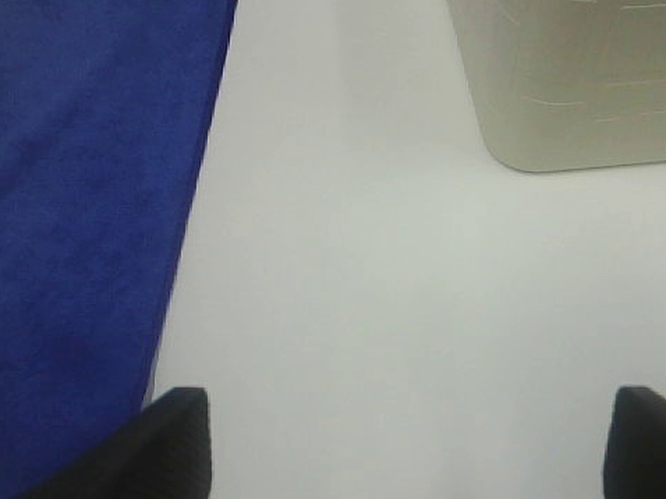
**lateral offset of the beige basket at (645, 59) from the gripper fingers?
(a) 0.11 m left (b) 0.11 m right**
(b)

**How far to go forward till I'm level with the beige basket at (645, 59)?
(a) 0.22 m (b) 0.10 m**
(a)

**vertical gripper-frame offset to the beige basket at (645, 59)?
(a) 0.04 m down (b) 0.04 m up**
(b)

